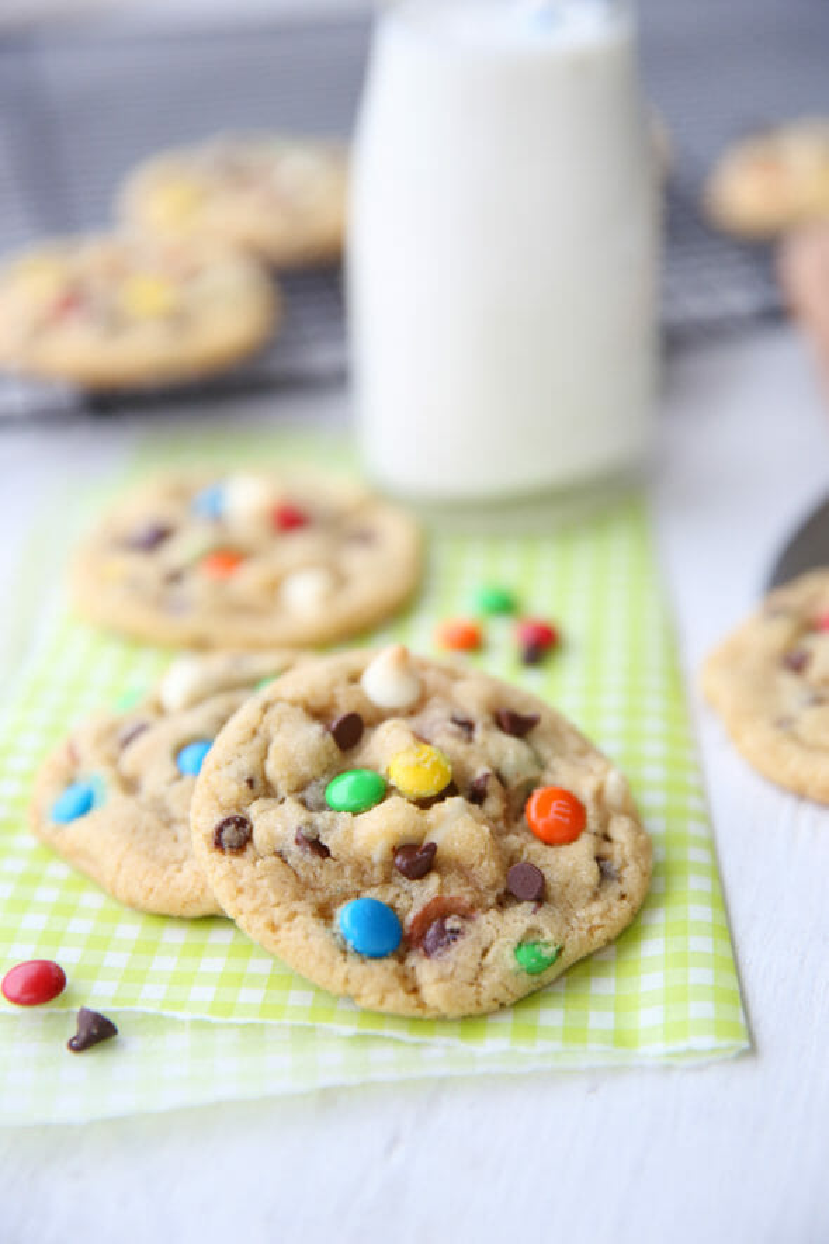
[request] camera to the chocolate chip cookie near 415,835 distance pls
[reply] About 36.2 centimetres
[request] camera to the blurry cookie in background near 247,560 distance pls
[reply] About 46.7 centimetres
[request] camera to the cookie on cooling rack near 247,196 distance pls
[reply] About 63.6 centimetres
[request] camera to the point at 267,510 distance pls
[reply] About 47.5 centimetres
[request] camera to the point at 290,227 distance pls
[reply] About 61.6 centimetres
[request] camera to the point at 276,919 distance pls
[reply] About 35.1 centimetres
